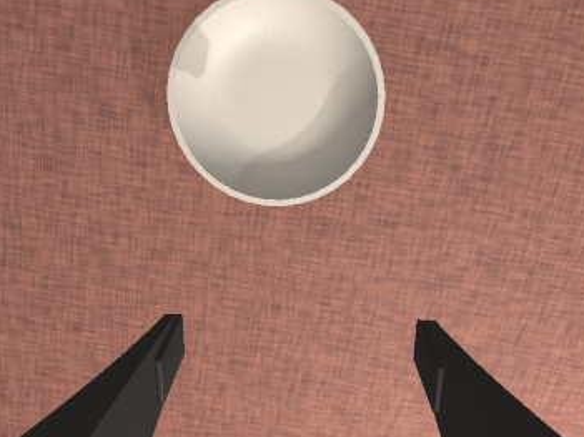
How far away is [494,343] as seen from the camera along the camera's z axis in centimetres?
26.4

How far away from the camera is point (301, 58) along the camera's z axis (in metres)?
0.214

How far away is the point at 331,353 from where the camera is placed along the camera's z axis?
0.269 meters

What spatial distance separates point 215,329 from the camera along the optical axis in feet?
0.873

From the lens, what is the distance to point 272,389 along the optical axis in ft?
0.911

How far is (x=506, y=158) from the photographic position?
0.755 ft

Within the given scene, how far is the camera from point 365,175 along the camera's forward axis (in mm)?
235

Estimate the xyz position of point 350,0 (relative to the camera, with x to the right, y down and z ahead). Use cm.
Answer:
(2.7, -10.0, 20.9)

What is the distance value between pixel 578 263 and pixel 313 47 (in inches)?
7.01

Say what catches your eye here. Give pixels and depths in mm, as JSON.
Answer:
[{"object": "bowl", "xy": [275, 95], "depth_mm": 219}]

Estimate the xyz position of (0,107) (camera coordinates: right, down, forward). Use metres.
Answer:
(-0.146, -0.056, 0.229)

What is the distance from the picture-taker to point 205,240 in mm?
249
